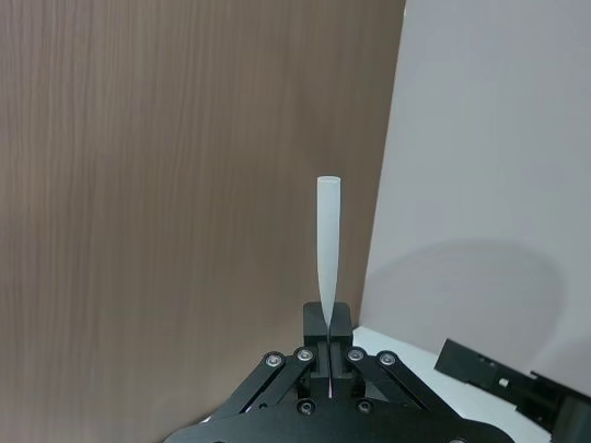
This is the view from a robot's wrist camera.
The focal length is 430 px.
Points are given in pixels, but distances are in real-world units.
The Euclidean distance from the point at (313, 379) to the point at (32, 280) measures 29 cm.
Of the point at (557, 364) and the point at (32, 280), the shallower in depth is the point at (32, 280).
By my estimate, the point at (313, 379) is 15 cm from the camera.
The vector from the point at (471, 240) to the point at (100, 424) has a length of 60 cm.
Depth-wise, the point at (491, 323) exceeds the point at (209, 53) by 29 cm.
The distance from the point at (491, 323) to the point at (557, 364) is 11 cm.
